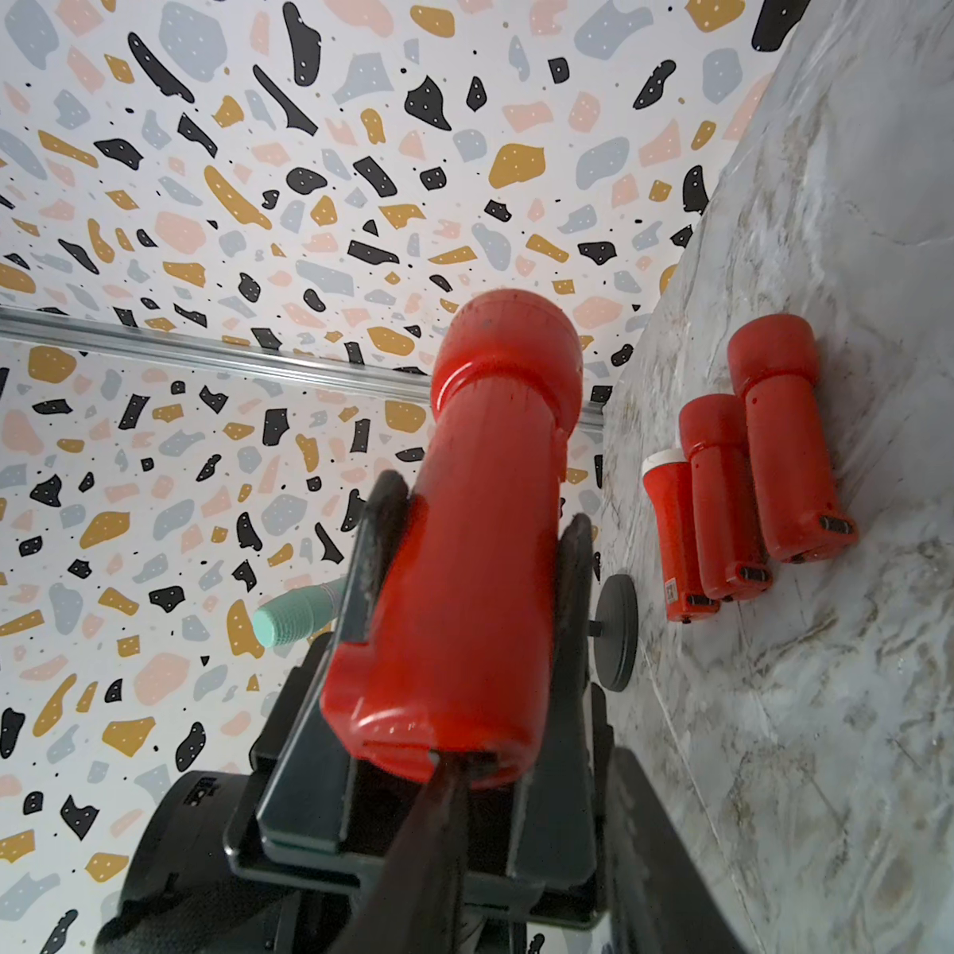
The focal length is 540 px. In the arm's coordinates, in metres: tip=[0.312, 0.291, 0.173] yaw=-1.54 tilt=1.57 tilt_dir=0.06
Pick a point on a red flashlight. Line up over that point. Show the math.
Red flashlight: pixel (471, 628)
Where the gripper would land: (540, 778)
Error right in the picture ≈ 0.021 m (measured parallel to the ground, though from here the point appears left of the landing spot)
Error up in the picture ≈ 0.009 m
Picture right, in the arm's axes = (cos(yaw), sin(yaw)) = (cos(-1.54), sin(-1.54)) = (0.031, -1.000)
Picture up, in the arm's axes = (-sin(yaw), cos(yaw)) = (1.000, 0.031)
Move = error right × picture right + error up × picture up = 0.021 × (0.031, -1.000) + 0.009 × (1.000, 0.031) = (0.010, -0.021) m
Target = tip + move = (0.312, 0.291) + (0.010, -0.021) = (0.322, 0.270) m
Distance to move = √(0.010² + (-0.021)²) = 0.023 m
Lined up before the move (within 0.02 m)? 0.023 ≥ 0.02, so no
